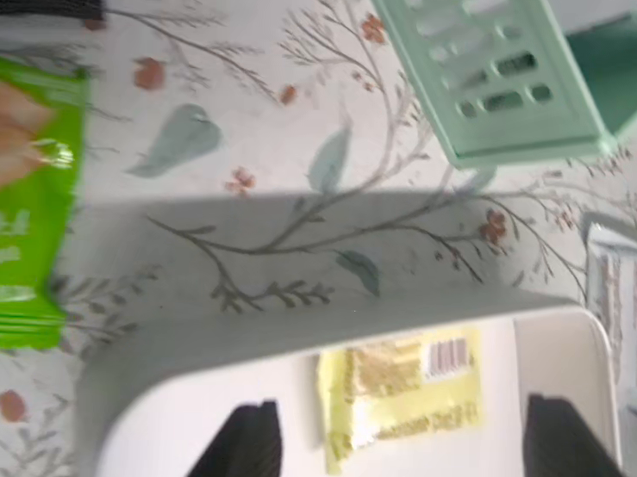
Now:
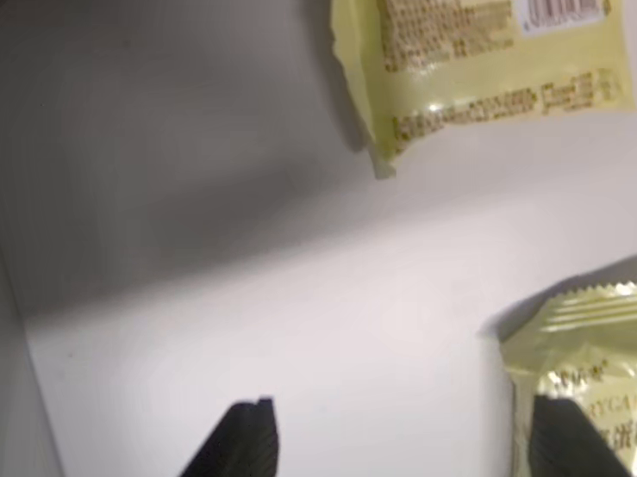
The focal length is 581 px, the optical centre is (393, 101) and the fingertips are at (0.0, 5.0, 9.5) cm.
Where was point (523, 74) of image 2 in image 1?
[423, 406]
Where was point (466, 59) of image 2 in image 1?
[393, 397]
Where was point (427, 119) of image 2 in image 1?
[366, 436]
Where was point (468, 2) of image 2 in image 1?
[397, 360]
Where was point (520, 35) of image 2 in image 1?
[423, 381]
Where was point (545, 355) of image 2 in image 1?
out of view
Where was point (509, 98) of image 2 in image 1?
[414, 422]
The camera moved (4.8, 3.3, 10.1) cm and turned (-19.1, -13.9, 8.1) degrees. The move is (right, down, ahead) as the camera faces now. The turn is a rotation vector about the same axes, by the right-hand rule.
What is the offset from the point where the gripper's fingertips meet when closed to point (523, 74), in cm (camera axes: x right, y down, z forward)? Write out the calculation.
In image 1: (423, 406)
Lens distortion: small, but non-square pixels can throw off triangulation
Depth ≈ 13.7 cm
Right of the camera = (x − centre x) × depth ÷ focal length = (523 − 393) × 13.7 ÷ 581 = 3.1 cm
Down from the camera = (y − centre y) × depth ÷ focal length = (74 − 101) × 13.7 ÷ 581 = -0.6 cm
From the fingertips = (right, down, depth) − fingertips = (3.1, -0.6, 13.7) − (0.0, 5.0, 9.5) = (3.1, -5.6, 4.2) cm
Between the fingers? no
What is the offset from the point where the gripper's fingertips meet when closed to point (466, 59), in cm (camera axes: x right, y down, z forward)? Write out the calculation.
In image 1: (393, 397)
Lens distortion: small, but non-square pixels can throw off triangulation
Depth ≈ 13.2 cm
Right of the camera = (x − centre x) × depth ÷ focal length = (466 − 393) × 13.2 ÷ 581 = 1.7 cm
Down from the camera = (y − centre y) × depth ÷ focal length = (59 − 101) × 13.2 ÷ 581 = -1.0 cm
From the fingertips = (right, down, depth) − fingertips = (1.7, -1.0, 13.2) − (0.0, 5.0, 9.5) = (1.7, -6.0, 3.7) cm
Between the fingers? no
